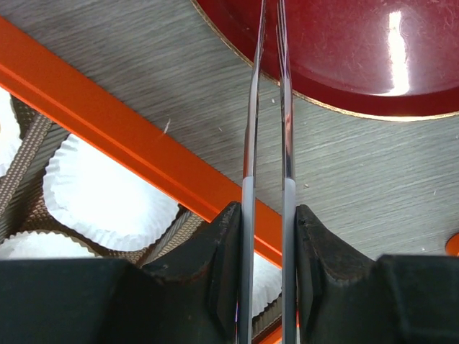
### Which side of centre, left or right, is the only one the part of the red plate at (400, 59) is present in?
Right

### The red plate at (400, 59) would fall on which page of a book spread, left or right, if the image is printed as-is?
Right

